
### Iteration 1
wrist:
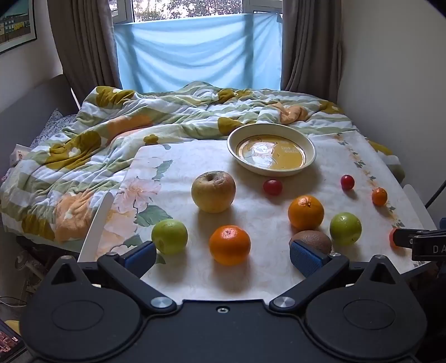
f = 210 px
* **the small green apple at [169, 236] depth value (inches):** 10.5
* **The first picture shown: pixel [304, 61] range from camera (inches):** 46.3

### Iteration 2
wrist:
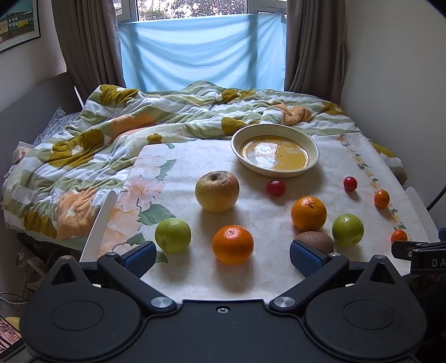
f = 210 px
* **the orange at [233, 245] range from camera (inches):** 10.2
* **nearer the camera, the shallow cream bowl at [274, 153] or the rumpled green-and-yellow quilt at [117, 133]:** shallow cream bowl
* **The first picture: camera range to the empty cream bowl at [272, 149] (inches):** 18.0
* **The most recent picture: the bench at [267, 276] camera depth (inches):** 10.4
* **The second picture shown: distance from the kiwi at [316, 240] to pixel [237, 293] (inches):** 5.0
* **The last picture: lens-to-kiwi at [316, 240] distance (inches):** 10.1
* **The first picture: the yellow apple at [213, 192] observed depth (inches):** 12.0
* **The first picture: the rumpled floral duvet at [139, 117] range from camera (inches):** 35.3
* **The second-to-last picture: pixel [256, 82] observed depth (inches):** 58.0
